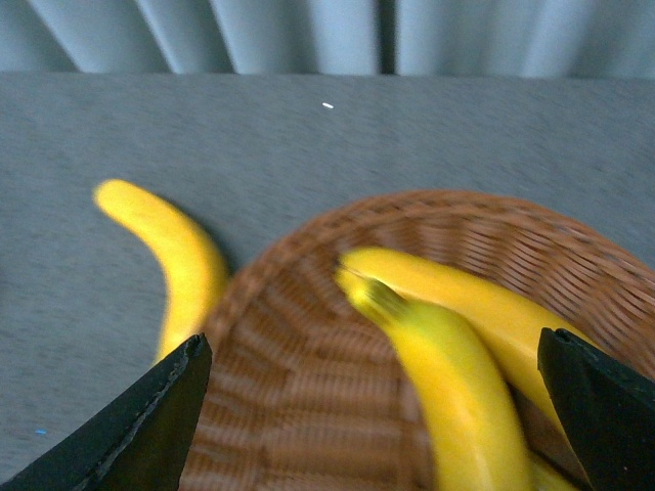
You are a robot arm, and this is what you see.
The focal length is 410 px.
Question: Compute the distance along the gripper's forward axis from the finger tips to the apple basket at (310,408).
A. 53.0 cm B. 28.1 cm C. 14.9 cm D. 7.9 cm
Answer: D.

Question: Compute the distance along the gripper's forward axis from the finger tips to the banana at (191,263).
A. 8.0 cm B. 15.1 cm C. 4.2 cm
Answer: B.

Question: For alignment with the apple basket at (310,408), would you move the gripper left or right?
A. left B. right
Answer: A.

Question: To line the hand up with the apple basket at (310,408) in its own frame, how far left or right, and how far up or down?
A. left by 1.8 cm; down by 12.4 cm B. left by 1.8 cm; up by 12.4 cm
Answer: A.

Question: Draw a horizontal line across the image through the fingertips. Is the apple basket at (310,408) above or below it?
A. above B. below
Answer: B.

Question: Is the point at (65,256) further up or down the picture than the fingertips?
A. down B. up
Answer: B.

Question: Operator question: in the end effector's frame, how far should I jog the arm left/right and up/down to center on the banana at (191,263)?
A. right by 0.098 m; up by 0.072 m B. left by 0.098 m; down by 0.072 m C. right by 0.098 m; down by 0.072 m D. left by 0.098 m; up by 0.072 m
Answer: B.

